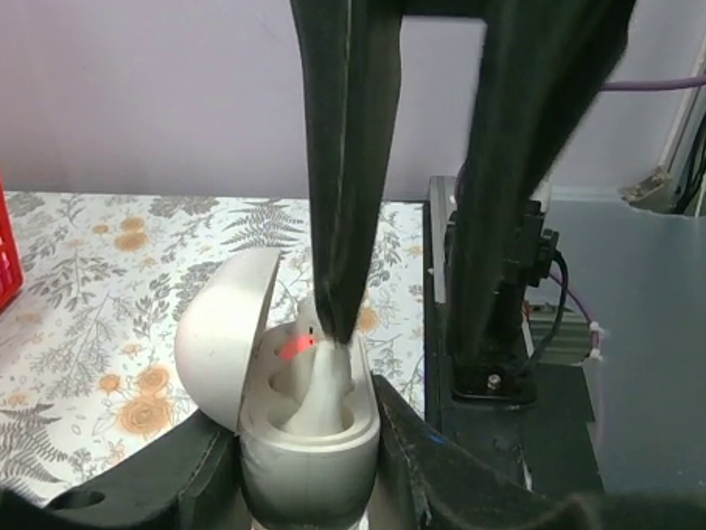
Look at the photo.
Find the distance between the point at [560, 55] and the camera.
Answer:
It's roughly 3.5 inches from the lens.
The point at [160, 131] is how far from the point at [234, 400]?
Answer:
Straight line: 30.5 inches.
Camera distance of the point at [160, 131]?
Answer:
31.7 inches from the camera.
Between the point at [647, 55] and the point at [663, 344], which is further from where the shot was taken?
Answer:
The farther one is the point at [647, 55].
